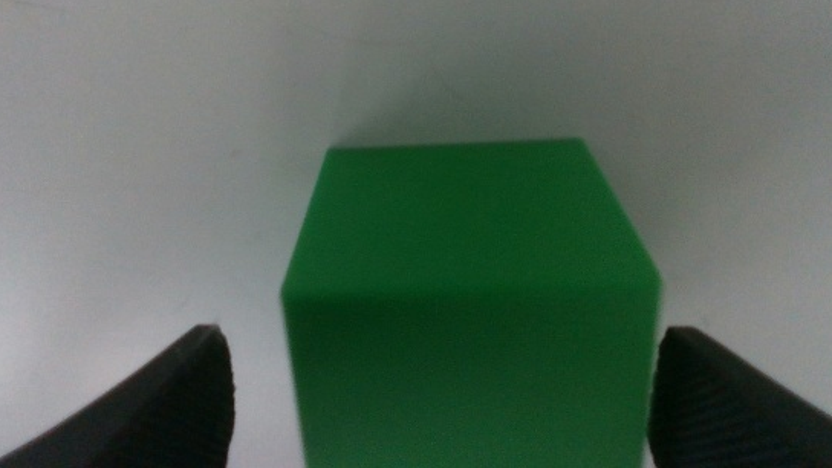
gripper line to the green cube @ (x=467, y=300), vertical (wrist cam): Up: 0.026 metres.
